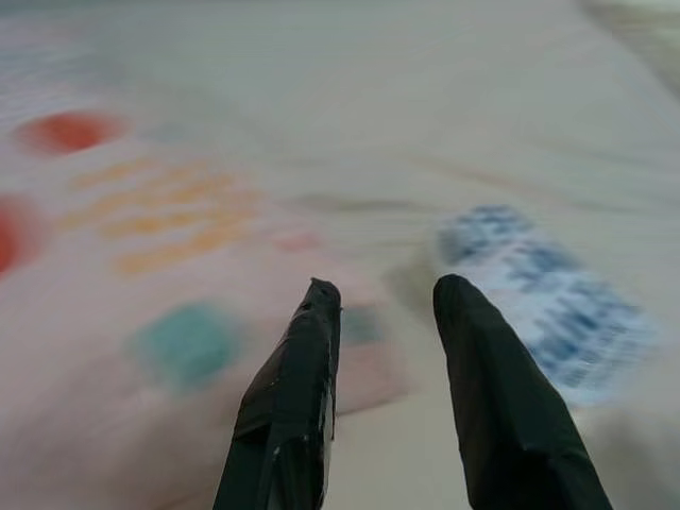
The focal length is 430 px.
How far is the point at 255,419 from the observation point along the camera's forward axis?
0.07 meters

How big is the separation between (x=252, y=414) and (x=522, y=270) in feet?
1.20

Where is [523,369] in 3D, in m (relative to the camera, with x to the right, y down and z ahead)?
(0.029, 0.019, 0.071)

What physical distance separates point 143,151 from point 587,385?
0.37 meters

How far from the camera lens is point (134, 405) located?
22.4 cm

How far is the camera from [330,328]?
0.09m

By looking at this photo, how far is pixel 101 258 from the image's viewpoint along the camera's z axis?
0.24 metres

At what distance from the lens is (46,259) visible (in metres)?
0.23

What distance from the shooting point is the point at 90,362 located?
0.22m

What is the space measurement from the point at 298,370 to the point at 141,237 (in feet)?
0.70

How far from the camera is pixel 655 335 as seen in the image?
1.185 ft

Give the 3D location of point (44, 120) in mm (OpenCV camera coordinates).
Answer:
(-223, -101, 316)

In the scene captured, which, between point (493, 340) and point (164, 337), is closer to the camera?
point (493, 340)

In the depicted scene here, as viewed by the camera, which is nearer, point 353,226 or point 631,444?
point 631,444

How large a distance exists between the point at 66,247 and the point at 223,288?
90 millimetres

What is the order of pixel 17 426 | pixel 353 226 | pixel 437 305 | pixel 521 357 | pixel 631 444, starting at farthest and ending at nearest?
pixel 353 226 → pixel 631 444 → pixel 17 426 → pixel 437 305 → pixel 521 357

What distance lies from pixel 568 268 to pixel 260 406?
0.40m

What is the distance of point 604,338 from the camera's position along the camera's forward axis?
1.157 ft

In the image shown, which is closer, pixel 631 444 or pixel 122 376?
pixel 122 376

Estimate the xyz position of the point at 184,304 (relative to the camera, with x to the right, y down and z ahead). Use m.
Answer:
(-0.089, 0.026, 0.237)

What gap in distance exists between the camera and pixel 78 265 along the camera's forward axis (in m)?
0.24

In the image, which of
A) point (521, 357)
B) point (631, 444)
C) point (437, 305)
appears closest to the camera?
point (521, 357)
